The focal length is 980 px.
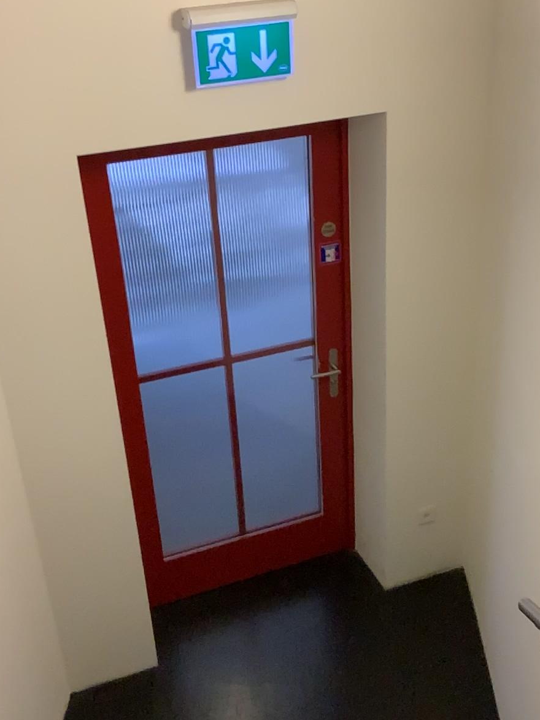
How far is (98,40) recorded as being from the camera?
9.34 feet

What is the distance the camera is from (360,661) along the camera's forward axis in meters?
3.94

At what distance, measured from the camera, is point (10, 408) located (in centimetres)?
323

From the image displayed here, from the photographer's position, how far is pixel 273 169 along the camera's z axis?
3.65 m

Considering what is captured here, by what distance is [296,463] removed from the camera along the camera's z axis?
430 cm

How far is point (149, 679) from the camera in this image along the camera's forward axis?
12.8 ft

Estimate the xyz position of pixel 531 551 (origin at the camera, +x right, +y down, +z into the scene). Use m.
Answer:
(0.78, 0.58, 2.90)

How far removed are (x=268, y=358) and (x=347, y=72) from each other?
1.29m

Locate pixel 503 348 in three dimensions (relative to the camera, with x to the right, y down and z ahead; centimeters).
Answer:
(78, -4, 325)

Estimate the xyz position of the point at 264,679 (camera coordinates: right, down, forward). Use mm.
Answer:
(-23, 1270, 3873)

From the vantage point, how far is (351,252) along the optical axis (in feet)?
12.5

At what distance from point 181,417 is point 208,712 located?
3.75 feet

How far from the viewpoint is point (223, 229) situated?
145 inches

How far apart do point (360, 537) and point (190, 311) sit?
4.24ft

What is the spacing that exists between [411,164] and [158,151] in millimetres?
891

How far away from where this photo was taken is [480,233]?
352cm

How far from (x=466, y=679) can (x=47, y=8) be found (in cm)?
283

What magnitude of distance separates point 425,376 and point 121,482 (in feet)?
3.99
